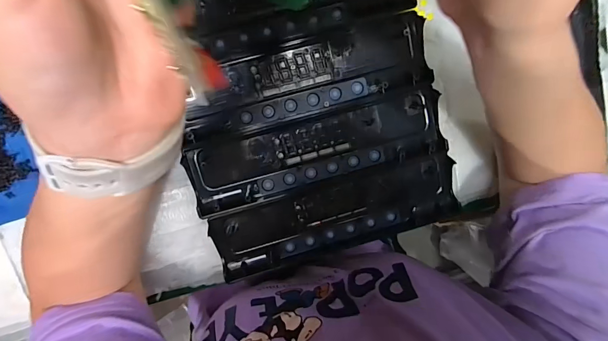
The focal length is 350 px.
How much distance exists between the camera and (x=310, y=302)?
284 millimetres

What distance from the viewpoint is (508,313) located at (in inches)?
9.63

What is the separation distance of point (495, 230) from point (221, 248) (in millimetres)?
261

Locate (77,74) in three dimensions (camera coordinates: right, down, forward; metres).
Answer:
(-0.070, -0.030, 0.107)

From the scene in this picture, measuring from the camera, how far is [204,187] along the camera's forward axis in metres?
0.332

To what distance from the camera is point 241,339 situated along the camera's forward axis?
25.8 cm

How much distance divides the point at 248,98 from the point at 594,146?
0.948ft

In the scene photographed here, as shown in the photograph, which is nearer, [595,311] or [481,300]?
[595,311]

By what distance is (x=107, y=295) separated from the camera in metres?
0.271

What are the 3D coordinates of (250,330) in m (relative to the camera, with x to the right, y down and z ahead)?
(-0.040, 0.122, 0.264)

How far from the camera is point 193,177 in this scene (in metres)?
0.328

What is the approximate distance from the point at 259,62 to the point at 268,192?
124 mm

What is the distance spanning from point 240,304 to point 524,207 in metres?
0.251

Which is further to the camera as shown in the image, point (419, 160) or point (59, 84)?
point (419, 160)

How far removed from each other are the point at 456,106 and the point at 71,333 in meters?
0.377

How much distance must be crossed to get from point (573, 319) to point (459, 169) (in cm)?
17.2

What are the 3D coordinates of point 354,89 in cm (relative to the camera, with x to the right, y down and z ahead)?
(4.8, -7.7, 33.2)

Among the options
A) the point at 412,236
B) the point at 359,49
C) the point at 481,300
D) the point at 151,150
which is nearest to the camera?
the point at 151,150

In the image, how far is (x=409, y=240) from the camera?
49.30 inches

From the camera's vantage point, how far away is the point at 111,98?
0.121 metres

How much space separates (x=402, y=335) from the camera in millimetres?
233

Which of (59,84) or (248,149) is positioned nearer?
(59,84)

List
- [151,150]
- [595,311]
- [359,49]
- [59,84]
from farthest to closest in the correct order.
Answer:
[359,49], [595,311], [151,150], [59,84]
